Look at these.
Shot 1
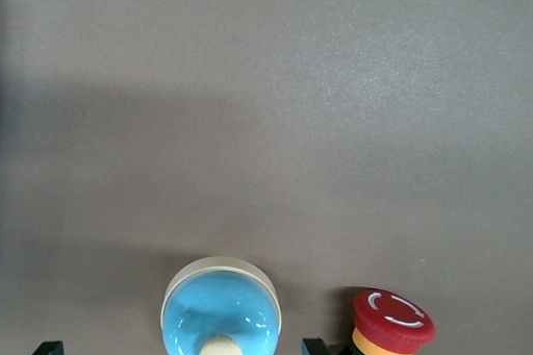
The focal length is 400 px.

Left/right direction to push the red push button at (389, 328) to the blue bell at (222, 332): left.
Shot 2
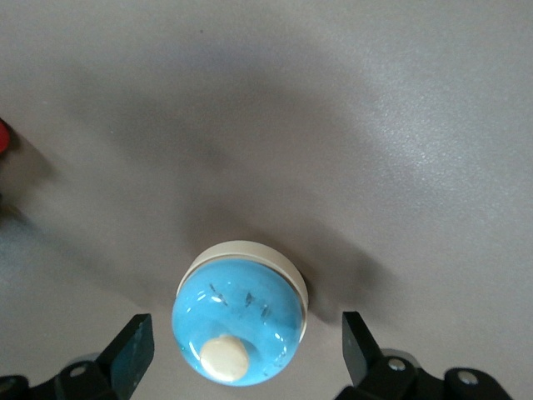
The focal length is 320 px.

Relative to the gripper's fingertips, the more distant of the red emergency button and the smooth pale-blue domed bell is the red emergency button.
